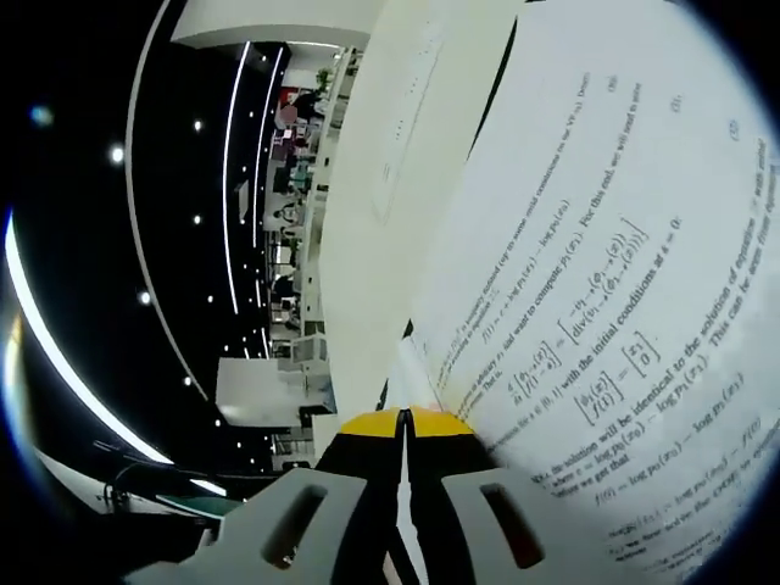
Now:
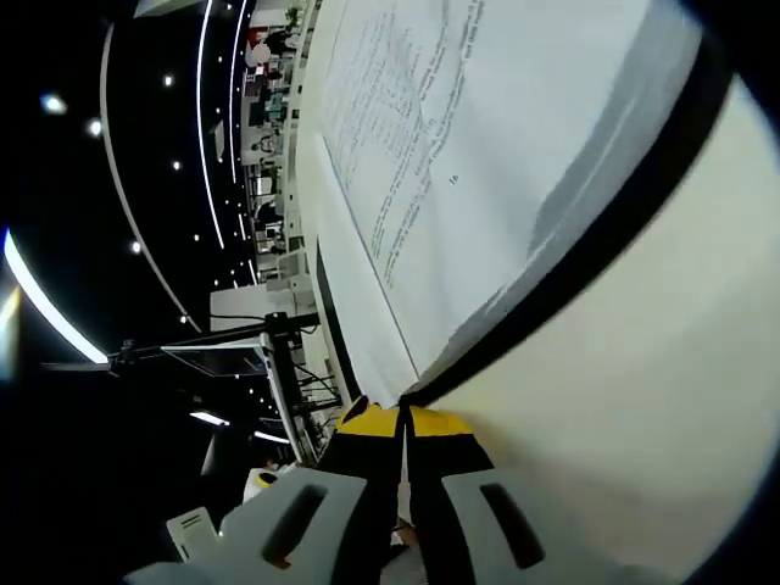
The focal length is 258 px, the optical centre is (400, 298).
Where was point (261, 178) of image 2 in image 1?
[281, 246]
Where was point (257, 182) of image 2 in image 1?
[277, 249]
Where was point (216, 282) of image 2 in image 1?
[226, 347]
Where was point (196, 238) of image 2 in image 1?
[210, 299]
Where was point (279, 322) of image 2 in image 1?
hidden
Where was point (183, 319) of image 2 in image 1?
[187, 381]
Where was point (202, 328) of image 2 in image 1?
[209, 395]
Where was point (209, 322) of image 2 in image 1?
[215, 389]
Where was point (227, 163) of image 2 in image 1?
[248, 226]
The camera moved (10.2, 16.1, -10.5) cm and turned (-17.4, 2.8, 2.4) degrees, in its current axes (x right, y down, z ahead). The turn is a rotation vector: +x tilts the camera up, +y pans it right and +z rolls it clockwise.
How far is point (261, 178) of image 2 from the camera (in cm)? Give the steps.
Same point in image 1: (281, 246)
Lens distortion: too large to triangulate
Estimated depth ≈ 478.8 cm
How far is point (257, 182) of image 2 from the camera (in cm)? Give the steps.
Same point in image 1: (277, 249)
Lens distortion: too large to triangulate
Estimated depth ≈ 481.5 cm
